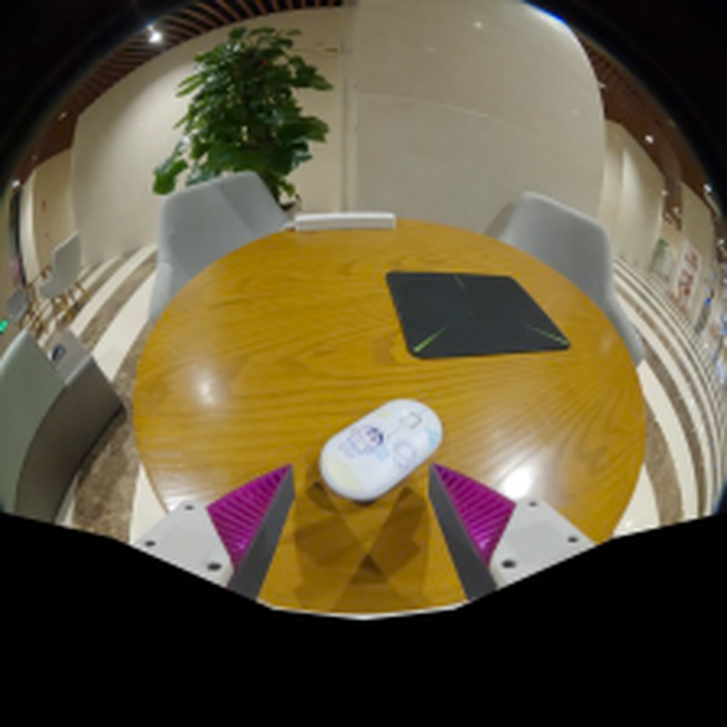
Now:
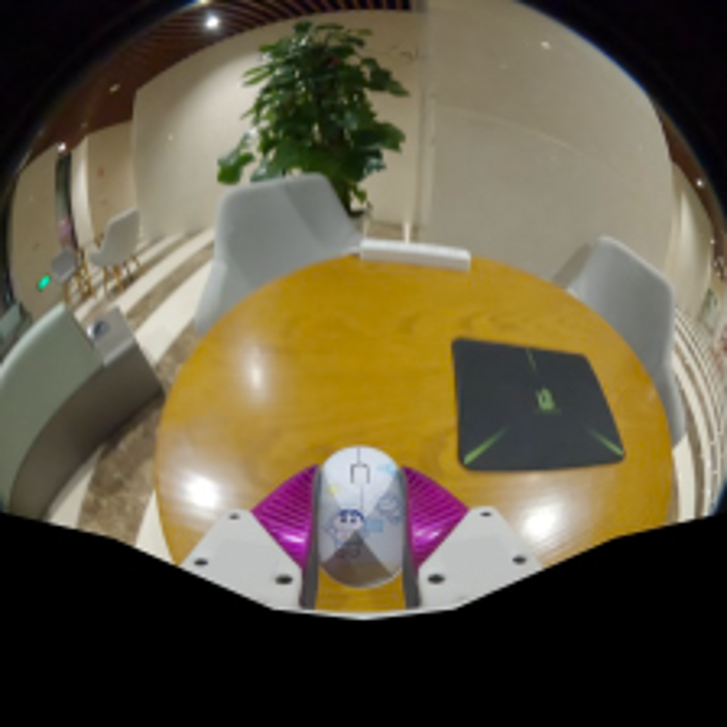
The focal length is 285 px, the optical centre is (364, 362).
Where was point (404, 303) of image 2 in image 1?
[339, 255]
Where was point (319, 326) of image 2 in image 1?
[268, 280]
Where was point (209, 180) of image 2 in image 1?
[143, 195]
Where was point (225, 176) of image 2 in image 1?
[160, 187]
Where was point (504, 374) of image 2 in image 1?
[436, 292]
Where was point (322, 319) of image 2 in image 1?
[270, 275]
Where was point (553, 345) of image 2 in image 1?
[479, 271]
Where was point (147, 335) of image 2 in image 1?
[101, 356]
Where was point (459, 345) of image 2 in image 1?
[392, 276]
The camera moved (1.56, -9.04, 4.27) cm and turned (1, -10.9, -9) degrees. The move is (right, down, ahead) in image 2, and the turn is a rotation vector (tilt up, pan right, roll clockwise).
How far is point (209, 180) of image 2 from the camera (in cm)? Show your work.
Match in image 1: (143, 195)
Lens distortion: too large to triangulate
Depth ≈ 301.4 cm
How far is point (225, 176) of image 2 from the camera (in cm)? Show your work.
Match in image 1: (160, 187)
Lens distortion: too large to triangulate
Depth ≈ 128.9 cm
